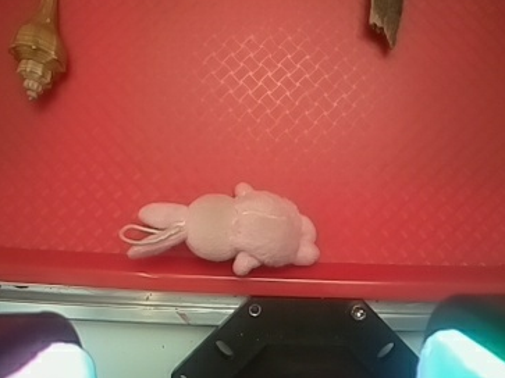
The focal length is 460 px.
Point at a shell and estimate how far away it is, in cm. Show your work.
Location: (38, 49)
Edge pixels: (13, 40), (58, 34)
Size in pixels = sqrt((58 - 13)^2 + (40 - 34)^2) = 45 px
Physical size: about 2.7 cm
Depth = focal length * physical size / size in pixels = 460 * 2.7 / 45 = 27.6 cm
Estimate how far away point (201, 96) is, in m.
0.29
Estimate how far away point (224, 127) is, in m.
0.29
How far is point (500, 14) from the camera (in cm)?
29.3
